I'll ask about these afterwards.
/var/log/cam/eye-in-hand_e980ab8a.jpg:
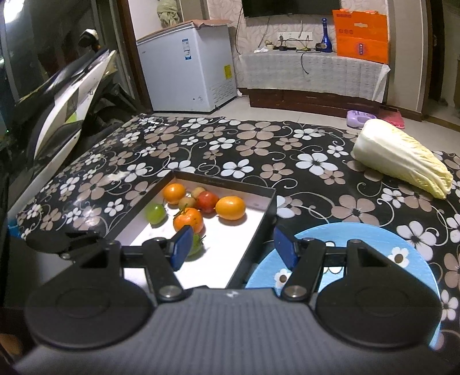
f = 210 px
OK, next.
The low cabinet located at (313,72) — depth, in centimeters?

141.8 centimetres.

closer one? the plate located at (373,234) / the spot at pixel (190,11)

The plate located at (373,234), I think.

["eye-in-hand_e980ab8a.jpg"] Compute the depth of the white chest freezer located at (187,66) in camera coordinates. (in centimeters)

About 168.0 centimetres.

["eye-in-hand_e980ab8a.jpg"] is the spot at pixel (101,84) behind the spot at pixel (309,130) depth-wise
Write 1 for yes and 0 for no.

1

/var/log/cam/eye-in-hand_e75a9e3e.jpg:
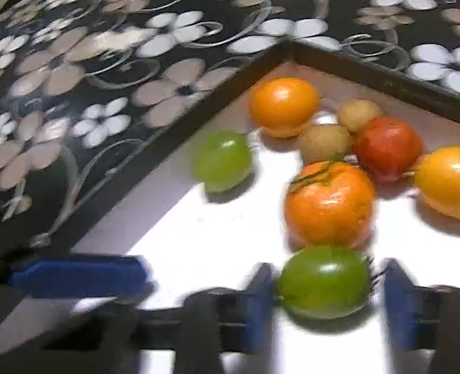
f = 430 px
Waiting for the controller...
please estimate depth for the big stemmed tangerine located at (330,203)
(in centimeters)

I'd estimate 16.0 centimetres.

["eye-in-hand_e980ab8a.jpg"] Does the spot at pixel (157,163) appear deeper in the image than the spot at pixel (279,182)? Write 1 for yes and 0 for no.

1

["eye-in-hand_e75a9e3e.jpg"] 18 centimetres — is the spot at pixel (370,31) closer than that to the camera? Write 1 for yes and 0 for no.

0

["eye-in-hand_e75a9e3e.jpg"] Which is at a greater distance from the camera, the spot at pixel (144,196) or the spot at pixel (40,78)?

It would be the spot at pixel (40,78).

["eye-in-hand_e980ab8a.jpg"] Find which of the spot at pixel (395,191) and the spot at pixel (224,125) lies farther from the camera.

The farther one is the spot at pixel (224,125).

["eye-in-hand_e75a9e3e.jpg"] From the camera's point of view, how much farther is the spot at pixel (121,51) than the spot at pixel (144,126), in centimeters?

By about 6.8 centimetres.

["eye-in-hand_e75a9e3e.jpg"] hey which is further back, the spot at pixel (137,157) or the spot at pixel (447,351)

The spot at pixel (137,157) is deeper.

